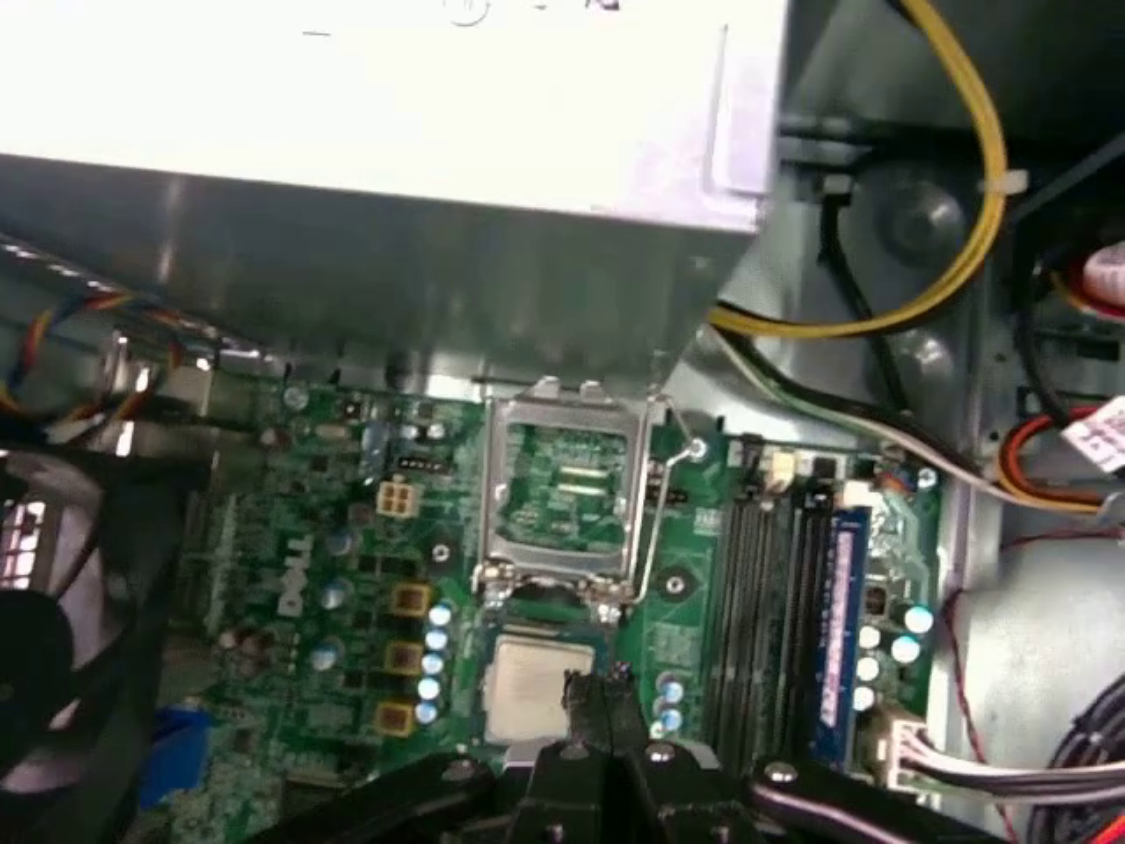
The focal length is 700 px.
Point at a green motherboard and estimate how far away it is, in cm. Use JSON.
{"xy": [336, 582], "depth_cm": 22.4}
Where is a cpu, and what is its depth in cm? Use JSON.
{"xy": [537, 688], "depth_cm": 21.2}
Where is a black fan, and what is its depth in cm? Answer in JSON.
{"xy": [44, 600], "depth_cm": 13.7}
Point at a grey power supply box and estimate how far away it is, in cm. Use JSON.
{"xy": [389, 159], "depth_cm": 8.8}
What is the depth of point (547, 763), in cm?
10.3
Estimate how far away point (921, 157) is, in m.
0.238
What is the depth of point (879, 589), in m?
0.211
